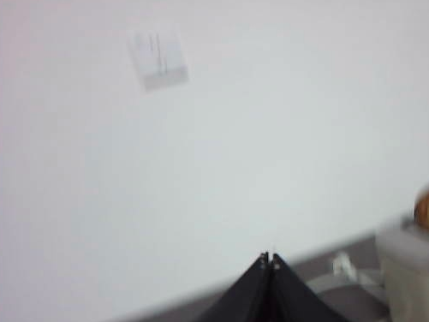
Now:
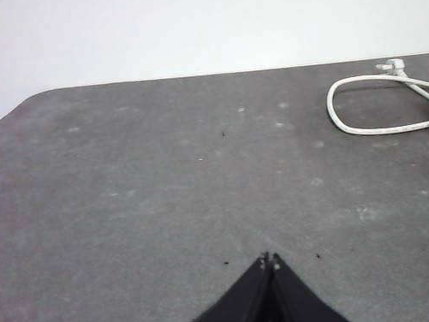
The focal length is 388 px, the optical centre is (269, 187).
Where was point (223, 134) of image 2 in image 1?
out of view
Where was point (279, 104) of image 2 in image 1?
out of view
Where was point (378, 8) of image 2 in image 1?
[315, 214]
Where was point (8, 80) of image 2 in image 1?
out of view
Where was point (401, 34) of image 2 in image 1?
[339, 227]
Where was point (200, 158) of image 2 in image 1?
out of view
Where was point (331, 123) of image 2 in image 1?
out of view
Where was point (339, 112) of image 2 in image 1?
out of view
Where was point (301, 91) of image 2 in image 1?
hidden
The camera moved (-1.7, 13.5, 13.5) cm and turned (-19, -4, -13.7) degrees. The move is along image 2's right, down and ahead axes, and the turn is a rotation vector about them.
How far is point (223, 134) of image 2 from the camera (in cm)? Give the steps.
Match in image 1: out of view, so can't triangulate
Estimated depth ≈ 51.6 cm
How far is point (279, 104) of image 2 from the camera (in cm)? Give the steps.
Match in image 1: out of view, so can't triangulate
Estimated depth ≈ 59.0 cm
